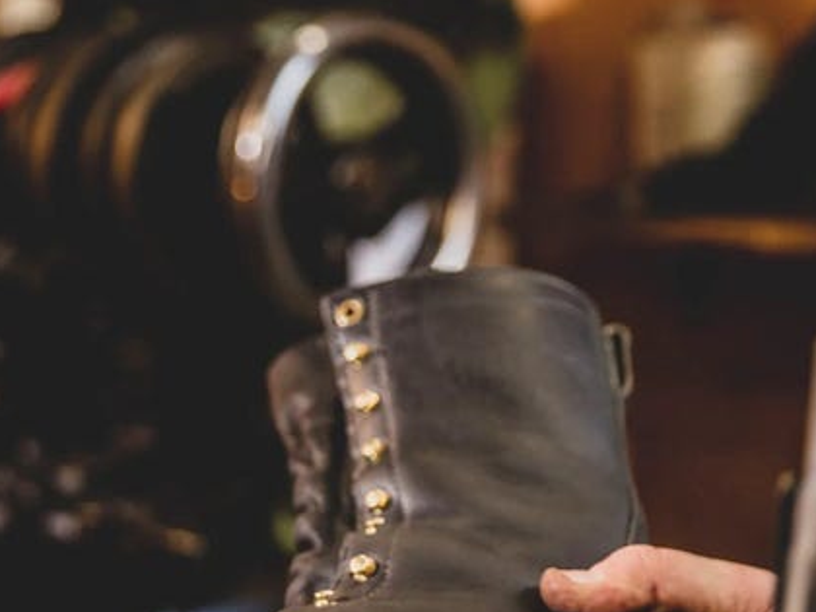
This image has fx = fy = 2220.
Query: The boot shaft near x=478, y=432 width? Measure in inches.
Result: Close to 4.2 in.
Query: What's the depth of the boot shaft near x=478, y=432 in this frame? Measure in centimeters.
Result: I'd say 72.4 cm.
